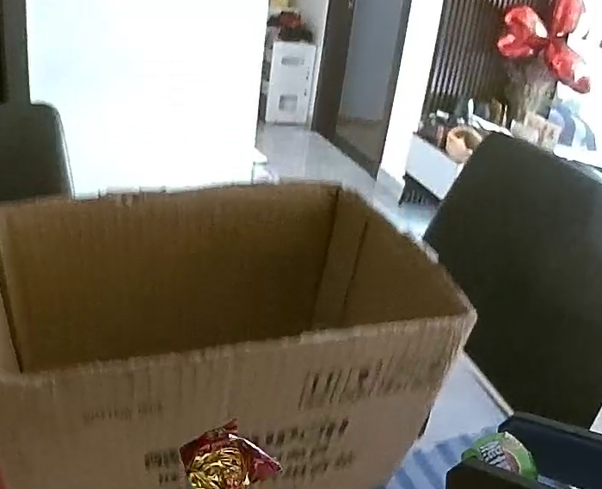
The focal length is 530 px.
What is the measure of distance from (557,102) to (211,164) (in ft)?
6.87

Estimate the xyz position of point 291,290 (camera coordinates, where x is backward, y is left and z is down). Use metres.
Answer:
(-0.384, 0.007, 0.033)

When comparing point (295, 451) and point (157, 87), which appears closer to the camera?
point (295, 451)

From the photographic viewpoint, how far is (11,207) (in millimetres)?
266

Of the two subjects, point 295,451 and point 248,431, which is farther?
point 295,451

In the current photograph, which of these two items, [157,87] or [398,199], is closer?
[157,87]

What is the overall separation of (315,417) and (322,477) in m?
0.06

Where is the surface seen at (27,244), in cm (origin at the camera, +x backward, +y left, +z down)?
(-28.0, 15.7, -0.7)

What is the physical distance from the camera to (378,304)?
33.2 cm

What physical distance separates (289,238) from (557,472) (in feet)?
0.81

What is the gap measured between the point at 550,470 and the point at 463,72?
263.2 centimetres

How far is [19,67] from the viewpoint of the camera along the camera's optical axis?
111.2cm

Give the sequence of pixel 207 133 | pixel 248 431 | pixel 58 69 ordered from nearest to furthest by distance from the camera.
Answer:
pixel 248 431 → pixel 58 69 → pixel 207 133

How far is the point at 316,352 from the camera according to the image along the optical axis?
0.696ft

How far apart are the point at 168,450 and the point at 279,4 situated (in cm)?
385.2

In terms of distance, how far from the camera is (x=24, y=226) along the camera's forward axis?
274 mm

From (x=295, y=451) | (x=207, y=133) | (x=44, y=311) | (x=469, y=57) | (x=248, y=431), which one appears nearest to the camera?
(x=248, y=431)

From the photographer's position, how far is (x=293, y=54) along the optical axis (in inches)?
135.32

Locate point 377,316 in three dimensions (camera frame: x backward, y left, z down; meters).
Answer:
(-0.335, -0.049, 0.044)

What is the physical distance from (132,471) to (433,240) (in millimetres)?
721

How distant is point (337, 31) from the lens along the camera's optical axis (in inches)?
133.56

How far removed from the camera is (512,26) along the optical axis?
2.29m

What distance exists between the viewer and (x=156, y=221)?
311mm
